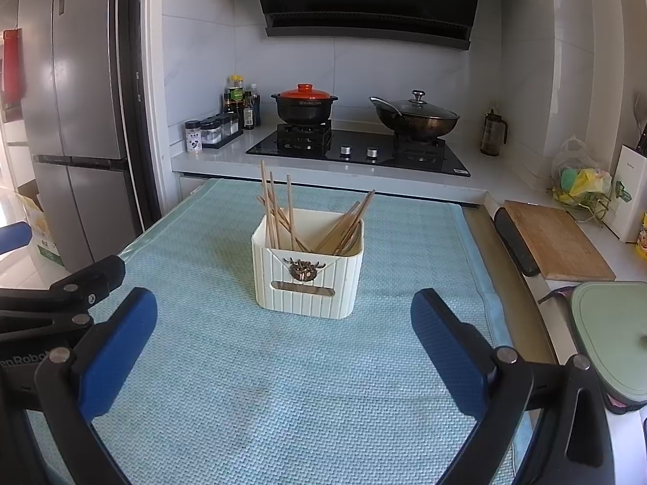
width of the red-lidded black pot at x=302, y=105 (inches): 8
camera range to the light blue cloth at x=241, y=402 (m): 0.32
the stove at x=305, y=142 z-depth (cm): 111
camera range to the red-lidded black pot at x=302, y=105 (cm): 106
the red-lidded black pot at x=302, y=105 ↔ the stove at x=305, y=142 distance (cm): 13
